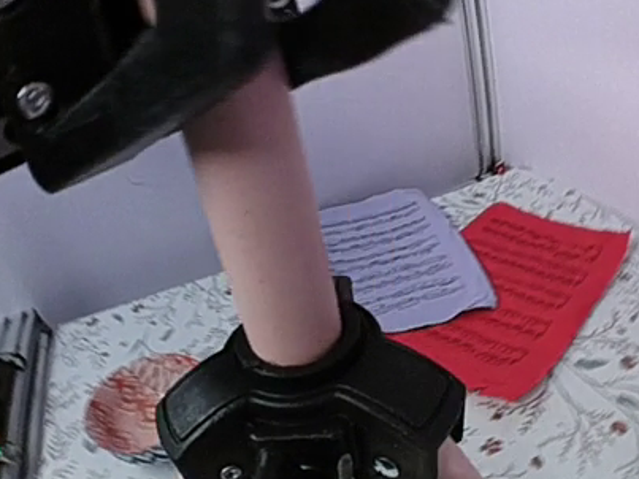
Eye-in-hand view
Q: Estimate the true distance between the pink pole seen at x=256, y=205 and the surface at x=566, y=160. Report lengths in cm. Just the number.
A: 69.4
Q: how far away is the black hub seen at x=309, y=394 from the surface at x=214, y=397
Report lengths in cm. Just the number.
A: 1.9
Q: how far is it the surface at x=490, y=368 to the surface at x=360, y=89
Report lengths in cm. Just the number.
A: 43.8
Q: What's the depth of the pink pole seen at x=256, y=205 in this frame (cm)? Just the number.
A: 8.3
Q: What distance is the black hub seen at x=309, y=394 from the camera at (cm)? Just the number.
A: 9.5
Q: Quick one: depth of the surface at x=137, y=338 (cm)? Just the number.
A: 60.0
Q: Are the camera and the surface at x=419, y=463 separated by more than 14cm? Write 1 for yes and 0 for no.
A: 0
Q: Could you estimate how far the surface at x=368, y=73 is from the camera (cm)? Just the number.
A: 72.5
